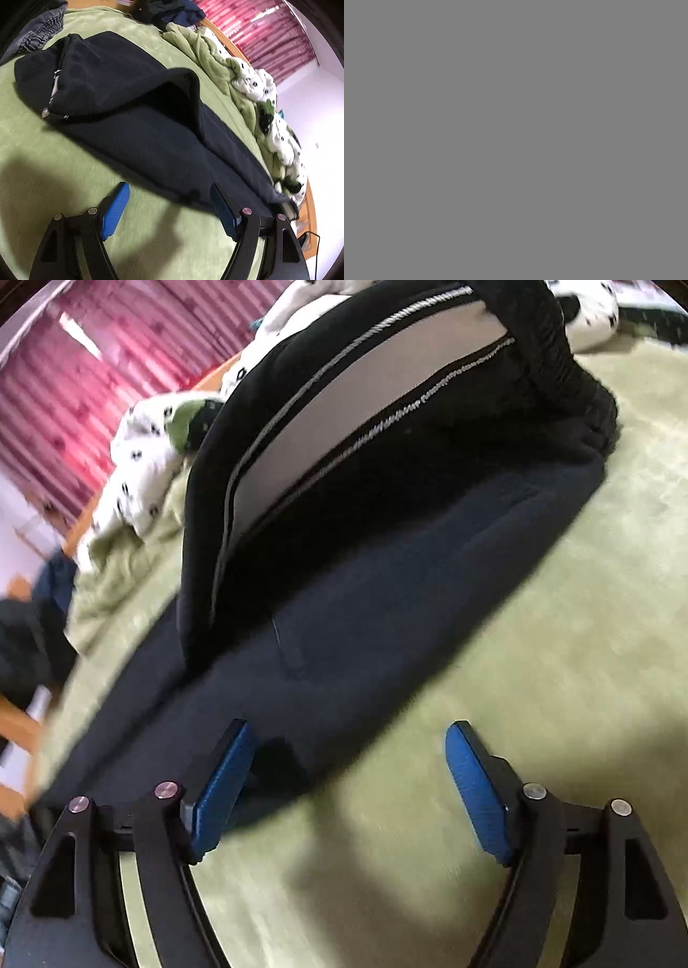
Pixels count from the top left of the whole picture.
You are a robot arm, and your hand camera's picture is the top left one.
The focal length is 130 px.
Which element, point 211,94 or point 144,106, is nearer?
point 144,106

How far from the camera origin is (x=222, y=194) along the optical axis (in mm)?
91

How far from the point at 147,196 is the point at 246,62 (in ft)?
3.182

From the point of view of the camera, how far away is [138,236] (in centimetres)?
8.7

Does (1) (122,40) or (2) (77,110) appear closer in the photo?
(2) (77,110)

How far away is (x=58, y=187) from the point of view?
0.065 meters

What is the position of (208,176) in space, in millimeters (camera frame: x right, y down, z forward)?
(49, 33, 162)

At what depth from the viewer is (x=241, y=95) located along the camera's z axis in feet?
1.818

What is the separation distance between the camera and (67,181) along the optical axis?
0.234 ft

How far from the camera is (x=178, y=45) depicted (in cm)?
44.9

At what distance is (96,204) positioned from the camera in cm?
7.9

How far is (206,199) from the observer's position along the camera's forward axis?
5.62 inches

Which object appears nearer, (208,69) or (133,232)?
(133,232)

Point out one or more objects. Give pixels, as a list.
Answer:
- green blanket [38,150]

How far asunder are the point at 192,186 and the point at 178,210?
0.029 m

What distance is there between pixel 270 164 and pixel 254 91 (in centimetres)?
46.1

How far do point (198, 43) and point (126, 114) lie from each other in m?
0.575

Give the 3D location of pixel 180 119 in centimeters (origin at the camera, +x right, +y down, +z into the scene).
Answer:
(1.5, -4.2, 17.7)
